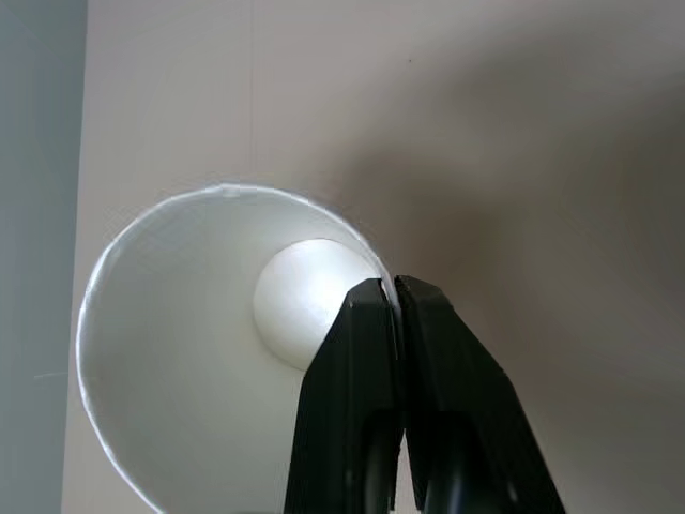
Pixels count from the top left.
For the spot at pixel (147, 434) and the spot at pixel (224, 321), which is farther from the camera? Reply in plain English.

The spot at pixel (224, 321) is deeper.

What's the distance between the spot at pixel (491, 368) and the spot at pixel (147, 434)? Reply in plain English.

7.4 cm

Tell which is farther away: the spot at pixel (491, 368) or the spot at pixel (82, 337). Reply in plain English.

Probably the spot at pixel (82, 337).

